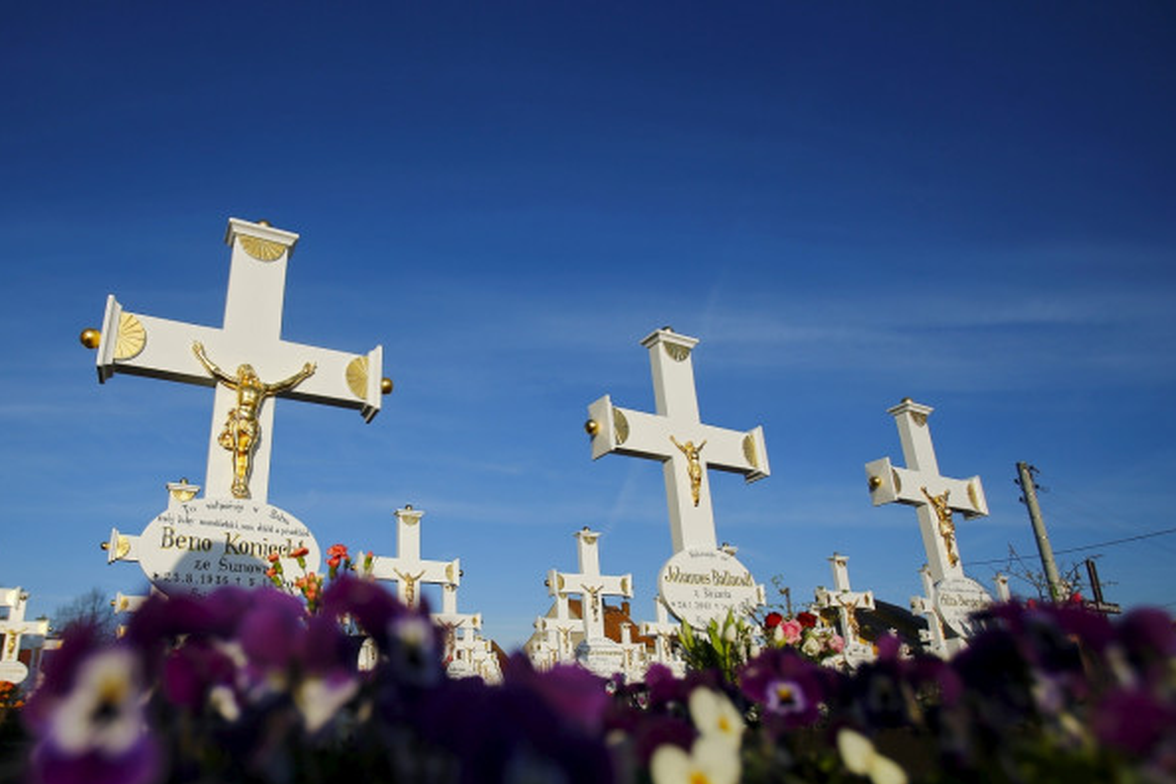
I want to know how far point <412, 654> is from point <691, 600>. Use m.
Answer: Looks like 2.16 metres.
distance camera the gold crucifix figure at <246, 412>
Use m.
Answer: 2.62 metres or so.
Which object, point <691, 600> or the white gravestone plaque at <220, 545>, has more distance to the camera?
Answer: Point <691, 600> is deeper.
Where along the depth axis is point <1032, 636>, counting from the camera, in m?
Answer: I'd estimate 0.99 metres.
